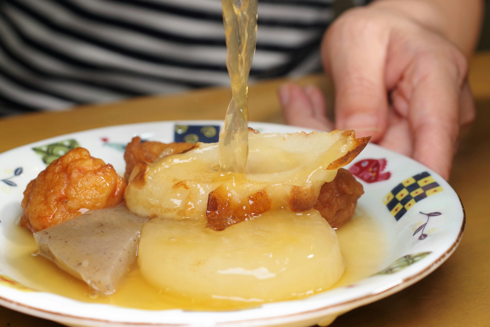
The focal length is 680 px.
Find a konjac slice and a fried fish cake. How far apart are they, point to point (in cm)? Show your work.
Konjac slice: pixel (94, 245), depth ≈ 23.5 cm
Fried fish cake: pixel (70, 190), depth ≈ 26.1 cm
Gap across the image ≈ 2.4 cm
Depth gap = 26.1 − 23.5 = 2.6 cm
Straight-line distance = √(gap across the image² + depth gap²) = √(2.4² + 2.6²) = 3.5 cm
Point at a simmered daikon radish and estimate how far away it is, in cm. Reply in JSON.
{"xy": [242, 257], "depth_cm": 22.4}
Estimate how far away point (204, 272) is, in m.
0.224
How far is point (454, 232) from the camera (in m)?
0.221
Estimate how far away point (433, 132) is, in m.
0.334
